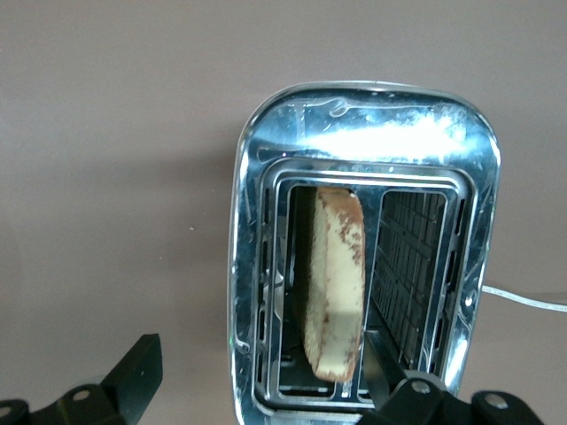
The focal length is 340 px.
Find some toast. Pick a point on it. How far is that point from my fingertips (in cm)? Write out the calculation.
Where the fingertips would meet: at (263, 338), depth ≈ 16.4 cm
Toast: at (335, 284), depth ≈ 16.0 cm
Ahead = object depth − fingertip depth = 16.0 − 16.4 = -0.4 cm
Right of the fingertips ≈ 3.4 cm
Down from the fingertips ≈ -2.7 cm
Straight-line distance = √(ahead² + right² + down²) = √((-0.4)² + 3.4² + (-2.7)²) = 4.4 cm
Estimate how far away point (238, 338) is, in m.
0.217
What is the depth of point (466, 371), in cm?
42.2
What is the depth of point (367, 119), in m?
0.180
